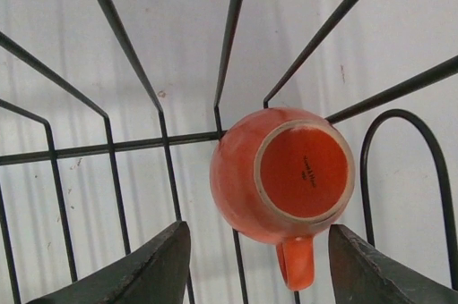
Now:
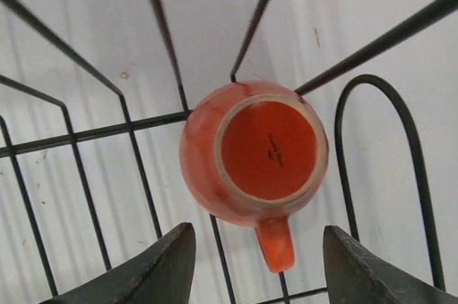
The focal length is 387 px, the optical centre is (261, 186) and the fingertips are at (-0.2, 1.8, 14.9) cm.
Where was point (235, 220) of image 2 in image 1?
[261, 236]
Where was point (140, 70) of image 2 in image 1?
[176, 90]
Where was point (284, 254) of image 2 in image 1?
[305, 273]
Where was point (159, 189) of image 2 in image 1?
[184, 203]
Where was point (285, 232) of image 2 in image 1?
[309, 251]
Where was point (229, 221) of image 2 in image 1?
[252, 237]
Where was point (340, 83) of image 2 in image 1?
[369, 116]
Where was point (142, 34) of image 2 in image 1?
[183, 58]
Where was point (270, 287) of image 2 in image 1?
out of view
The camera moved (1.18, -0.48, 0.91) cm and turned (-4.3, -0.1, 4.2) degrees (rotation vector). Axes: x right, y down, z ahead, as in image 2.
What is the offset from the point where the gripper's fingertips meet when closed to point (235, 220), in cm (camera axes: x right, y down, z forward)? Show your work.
Match in image 1: (261, 236)
Lens distortion: small
Corrected for the turn = (261, 236) rotated by (4.3, 0.1, -4.2) degrees = (264, 207)
Shift in x = 264 - 235 = 29 px
Pixels from centre = 264 - 261 = 3 px
Depth = (focal length * move right - pixels from centre * move ahead) / shift = (387 * 1.18 - 3 * 0.91) / 29 = (456.66 - 2.73) / 29 = 453.93 / 29 = 15.7 cm
Right of the camera = (x - centre x) * depth / focal length = (235 - 261) * 15.7 / 387 = -1.1 cm
Down from the camera = (y - centre y) * depth / focal length = (220 - 186) * 15.7 / 387 = 1.4 cm
From the fingertips = (right, down, depth) - fingertips = (-1.1, 1.4, 15.7) - (-0.2, 1.8, 14.9) = (-0.9, -0.4, 0.8) cm
Between the fingers? maybe
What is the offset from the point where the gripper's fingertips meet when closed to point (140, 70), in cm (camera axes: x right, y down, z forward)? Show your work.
Match in image 1: (176, 90)
Lens distortion: small
Corrected for the turn = (176, 90) rotated by (4.3, 0.1, -4.2) degrees = (167, 65)
Shift in x = 167 - 140 = 27 px
Pixels from centre = 167 - 261 = -94 px
Depth = (focal length * move right - pixels from centre * move ahead) / shift = (387 * 1.18 - (-94) * 0.91) / 27 = (456.66 - (-85.54)) / 27 = 542.2 / 27 = 20.1 cm
Right of the camera = (x - centre x) * depth / focal length = (140 - 261) * 20.1 / 387 = -6.3 cm
Down from the camera = (y - centre y) * depth / focal length = (70 - 186) * 20.1 / 387 = -6.0 cm
From the fingertips = (right, down, depth) - fingertips = (-6.3, -6.0, 20.1) - (-0.2, 1.8, 14.9) = (-6.1, -7.8, 5.2) cm
Between the fingers? no
